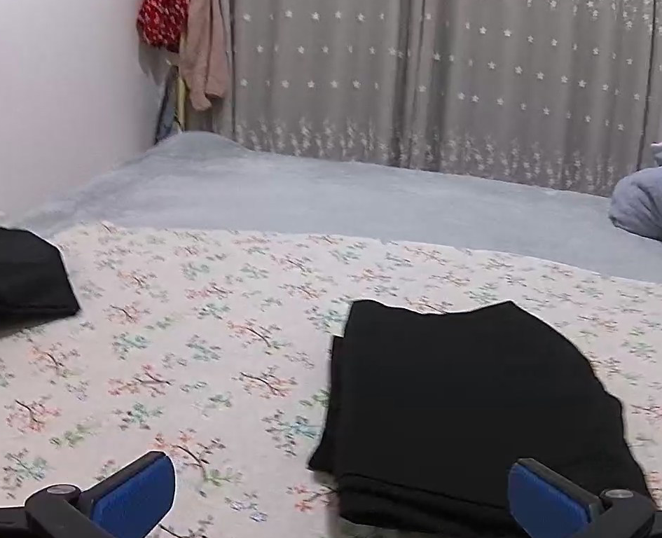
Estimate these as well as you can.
The floral sheet at pixel (78, 392) appears at a camera distance of 38.6 cm.
The bed at pixel (288, 197) appears at a camera distance of 104.7 cm.
Pixel (140, 171) appears at a camera distance of 122.2 cm.
Pixel (162, 117) appears at a camera distance of 237.5 cm.
